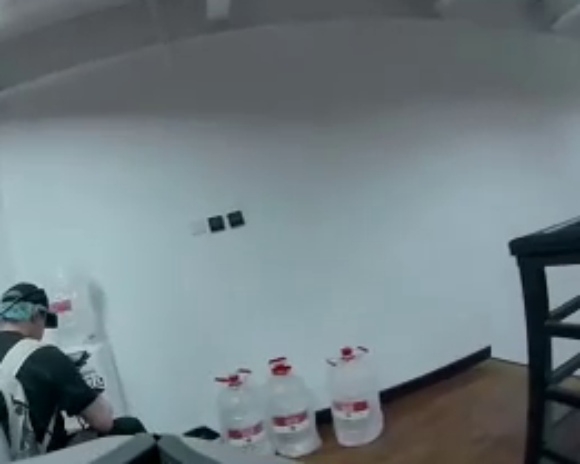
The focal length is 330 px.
Check the photo: how much farther is point (367, 183) than point (90, 143)?
0.52 m.
Check the photo: how much farther is point (238, 156) than point (94, 267)?
0.36 m.
What is the Euclidean distance between point (221, 200) and point (367, 183)?
0.96 m.
Estimate depth: point (85, 174).
1.73 m.
How far is point (238, 156) away from point (445, 411)?
1.94 m.
How much distance separates the camera from point (221, 200)?
1.98 m.
Give me the depth of point (445, 411).
1.87 m.
